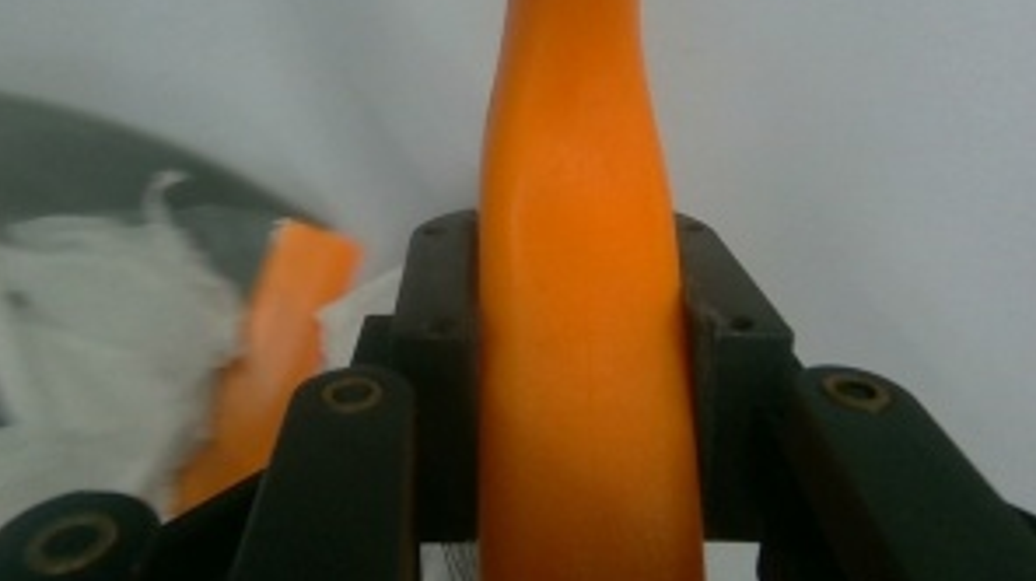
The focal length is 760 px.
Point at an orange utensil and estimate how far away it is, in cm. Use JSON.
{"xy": [582, 390], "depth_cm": 7.9}
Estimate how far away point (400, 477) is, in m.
0.060
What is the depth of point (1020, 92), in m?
0.171
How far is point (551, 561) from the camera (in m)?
0.072
